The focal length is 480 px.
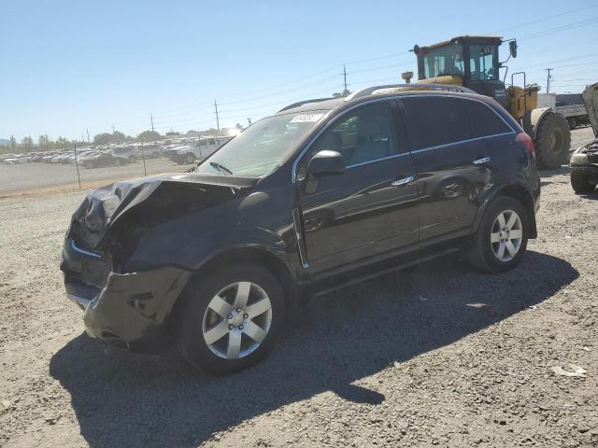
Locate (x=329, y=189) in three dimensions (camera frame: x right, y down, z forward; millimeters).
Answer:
(230, -258, 3674)

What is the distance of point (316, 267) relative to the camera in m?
3.63

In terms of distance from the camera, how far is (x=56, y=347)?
4.01 meters

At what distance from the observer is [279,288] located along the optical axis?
11.3 feet

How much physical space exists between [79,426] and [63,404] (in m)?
0.33

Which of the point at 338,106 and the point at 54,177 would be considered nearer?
the point at 338,106

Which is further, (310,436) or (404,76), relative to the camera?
(404,76)

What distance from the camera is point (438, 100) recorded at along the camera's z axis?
15.1 feet

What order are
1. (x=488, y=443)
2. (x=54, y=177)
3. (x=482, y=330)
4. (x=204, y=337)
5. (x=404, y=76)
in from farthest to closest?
(x=54, y=177) > (x=404, y=76) > (x=482, y=330) > (x=204, y=337) > (x=488, y=443)

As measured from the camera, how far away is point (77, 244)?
3738 millimetres

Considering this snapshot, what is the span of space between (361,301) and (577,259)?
2.54 m

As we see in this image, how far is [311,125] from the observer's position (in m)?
3.88

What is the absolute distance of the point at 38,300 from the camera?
17.0 feet

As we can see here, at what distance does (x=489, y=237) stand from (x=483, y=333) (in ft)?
4.50

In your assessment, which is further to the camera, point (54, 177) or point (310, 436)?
point (54, 177)

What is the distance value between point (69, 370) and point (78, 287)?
0.63 metres

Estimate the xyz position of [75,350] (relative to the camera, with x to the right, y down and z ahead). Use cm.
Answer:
(-181, 102, 392)

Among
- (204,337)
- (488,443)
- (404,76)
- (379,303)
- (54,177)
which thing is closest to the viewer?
(488,443)

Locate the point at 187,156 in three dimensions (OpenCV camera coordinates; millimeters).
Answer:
(-8680, -5266, 37688)

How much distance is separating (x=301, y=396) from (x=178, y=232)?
1.29 m

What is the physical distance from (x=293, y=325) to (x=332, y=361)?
76cm

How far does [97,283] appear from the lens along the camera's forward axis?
3.41 m

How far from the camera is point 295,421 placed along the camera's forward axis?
2.78 meters
